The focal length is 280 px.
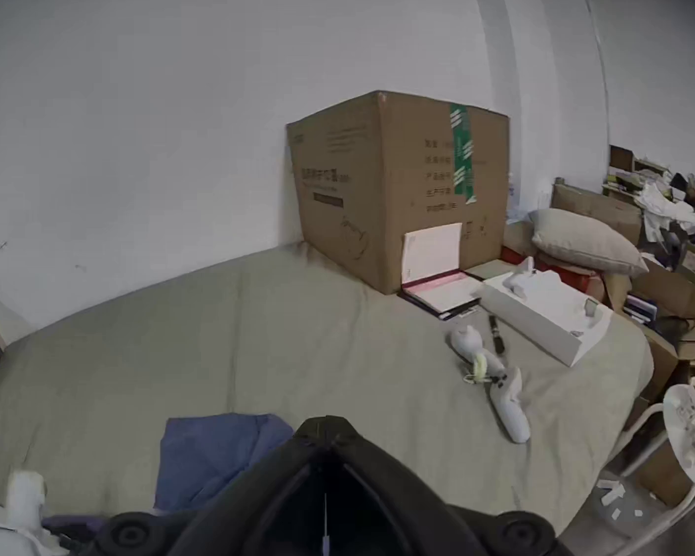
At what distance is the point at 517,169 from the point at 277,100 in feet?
5.042

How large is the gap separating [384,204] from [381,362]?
0.349 metres

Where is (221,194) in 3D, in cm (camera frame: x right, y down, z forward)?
(-46.6, -32.2, 95.8)

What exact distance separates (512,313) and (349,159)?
0.541 metres

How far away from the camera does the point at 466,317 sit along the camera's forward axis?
0.601 m

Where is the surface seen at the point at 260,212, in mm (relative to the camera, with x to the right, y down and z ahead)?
(-342, -266, 1063)

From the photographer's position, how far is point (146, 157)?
765mm

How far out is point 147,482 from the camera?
254 millimetres

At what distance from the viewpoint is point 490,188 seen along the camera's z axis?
30.57 inches

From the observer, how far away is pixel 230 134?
89.4cm

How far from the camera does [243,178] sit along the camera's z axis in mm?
982

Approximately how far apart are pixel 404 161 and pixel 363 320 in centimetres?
37.2

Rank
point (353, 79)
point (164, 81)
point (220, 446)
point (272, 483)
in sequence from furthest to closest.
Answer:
1. point (353, 79)
2. point (164, 81)
3. point (220, 446)
4. point (272, 483)

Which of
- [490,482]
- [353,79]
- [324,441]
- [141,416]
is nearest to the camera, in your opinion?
[324,441]

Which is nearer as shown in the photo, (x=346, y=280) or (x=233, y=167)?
(x=346, y=280)

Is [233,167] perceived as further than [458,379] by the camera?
Yes

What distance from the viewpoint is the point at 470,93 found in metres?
1.337

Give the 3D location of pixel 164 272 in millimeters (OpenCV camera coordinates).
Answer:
(-701, -37, 933)

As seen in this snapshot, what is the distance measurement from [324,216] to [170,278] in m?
0.644

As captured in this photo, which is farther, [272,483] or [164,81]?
[164,81]

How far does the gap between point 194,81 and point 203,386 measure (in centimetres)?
100.0

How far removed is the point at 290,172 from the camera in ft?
3.497

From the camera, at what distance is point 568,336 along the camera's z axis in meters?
0.422
